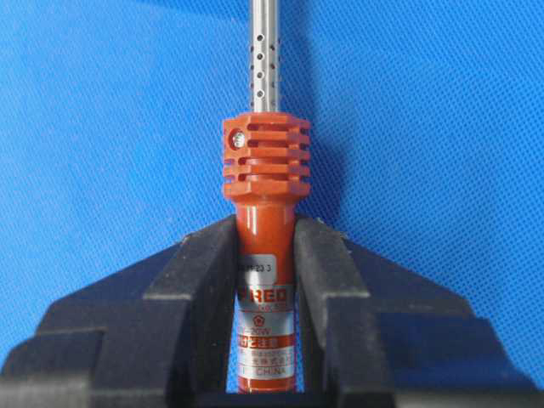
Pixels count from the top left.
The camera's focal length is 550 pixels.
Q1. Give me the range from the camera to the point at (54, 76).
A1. 169 mm.

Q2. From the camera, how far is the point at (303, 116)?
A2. 156 mm.

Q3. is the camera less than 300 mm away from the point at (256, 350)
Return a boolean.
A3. True

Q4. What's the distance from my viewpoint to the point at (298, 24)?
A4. 157 mm.

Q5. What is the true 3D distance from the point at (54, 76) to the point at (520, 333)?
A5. 153 mm.

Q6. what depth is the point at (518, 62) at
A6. 148 mm.

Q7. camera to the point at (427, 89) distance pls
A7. 152 mm.

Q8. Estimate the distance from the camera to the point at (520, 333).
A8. 146 mm.

